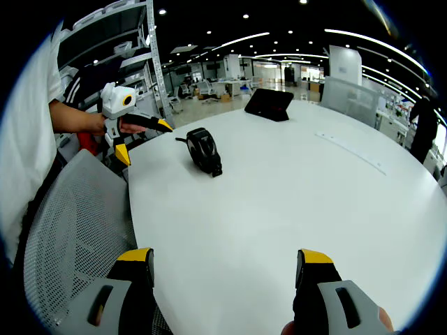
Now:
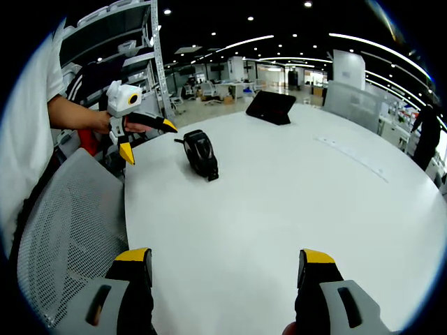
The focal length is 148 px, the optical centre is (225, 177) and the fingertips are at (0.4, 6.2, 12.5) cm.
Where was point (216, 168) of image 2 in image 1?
[220, 164]
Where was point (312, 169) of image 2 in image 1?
[312, 164]
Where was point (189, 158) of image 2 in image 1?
[192, 156]
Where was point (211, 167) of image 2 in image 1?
[214, 164]
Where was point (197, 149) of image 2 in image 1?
[201, 146]
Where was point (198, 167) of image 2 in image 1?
[202, 164]
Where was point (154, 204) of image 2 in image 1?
[159, 202]
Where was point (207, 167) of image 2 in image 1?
[210, 164]
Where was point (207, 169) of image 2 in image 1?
[210, 166]
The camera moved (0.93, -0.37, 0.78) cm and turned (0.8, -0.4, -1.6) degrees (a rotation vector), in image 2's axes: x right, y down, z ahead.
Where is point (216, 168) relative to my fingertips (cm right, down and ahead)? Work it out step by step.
Same point in image 1: (220, 164)
Lens distortion: small
With the camera's turn undone = (220, 164) rotated by (-0.8, 0.4, 1.6) degrees = (221, 166)
Disparity in x = 221 − 216 = 5 px, too small to triangulate
Estimated depth ≈ 30.2 cm
Right of the camera = (x − centre x) × depth ÷ focal length = (216 − 225) × 30.2 ÷ 148 = -1.8 cm
Down from the camera = (y − centre y) × depth ÷ focal length = (168 − 177) × 30.2 ÷ 148 = -1.8 cm
From the fingertips = (right, down, depth) − fingertips = (-1.8, -1.8, 30.2) − (0.4, 6.2, 12.5) = (-2.2, -8.0, 17.7) cm
Between the fingers? no
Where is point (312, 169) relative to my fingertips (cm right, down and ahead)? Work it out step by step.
Same point in image 1: (312, 164)
Lens distortion: too large to triangulate
Estimated depth ≈ 28.9 cm
Right of the camera ≈ 19.4 cm
Down from the camera ≈ -1.7 cm
From the fingertips = (right, down, depth) − fingertips = (19.4, -1.7, 28.9) − (0.4, 6.2, 12.5) = (19.0, -7.9, 16.4) cm
Between the fingers? no
